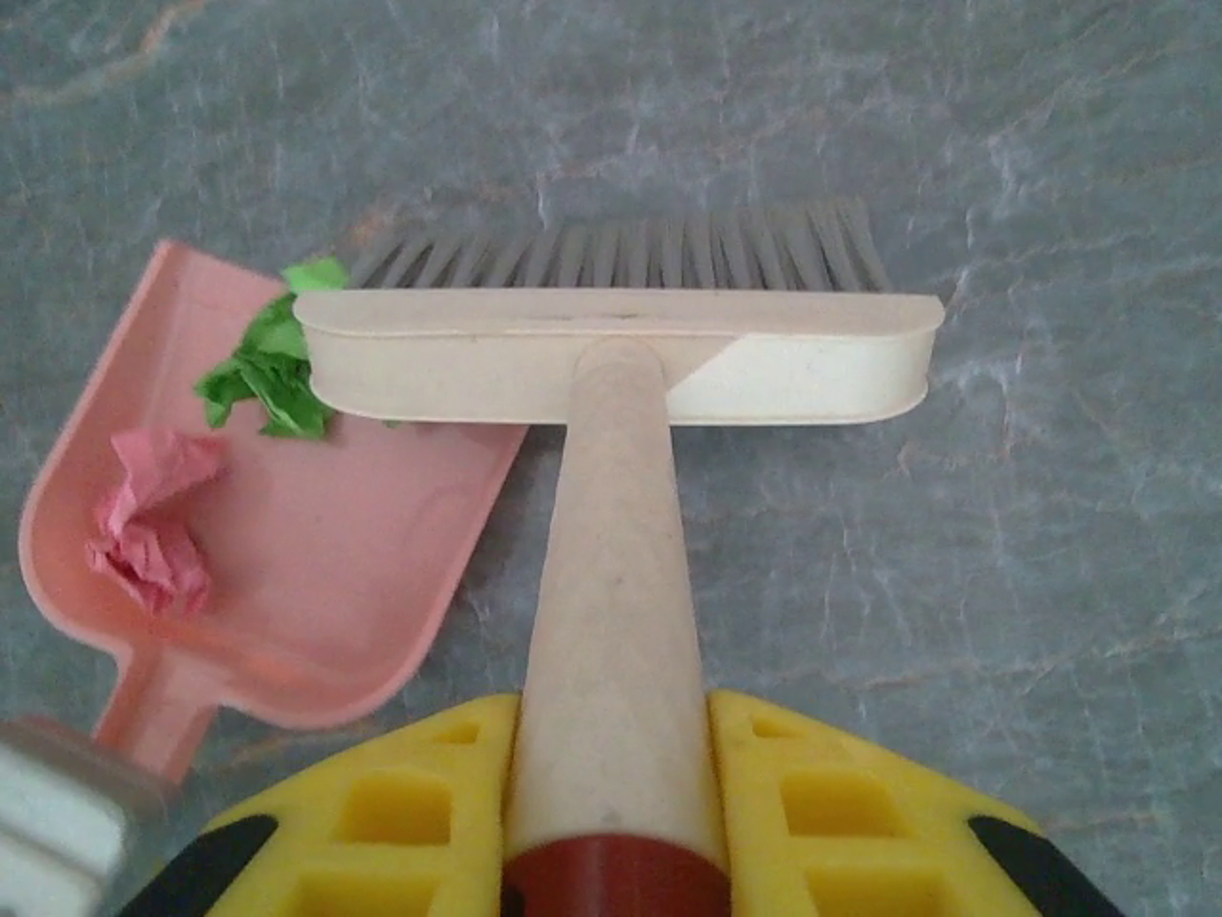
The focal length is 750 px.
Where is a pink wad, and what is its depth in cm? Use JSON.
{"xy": [146, 553], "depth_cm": 23.6}
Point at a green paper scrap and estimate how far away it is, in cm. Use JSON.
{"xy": [270, 363], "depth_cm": 22.8}
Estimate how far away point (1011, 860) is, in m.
0.062
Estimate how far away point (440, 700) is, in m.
0.244
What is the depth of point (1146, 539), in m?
0.222
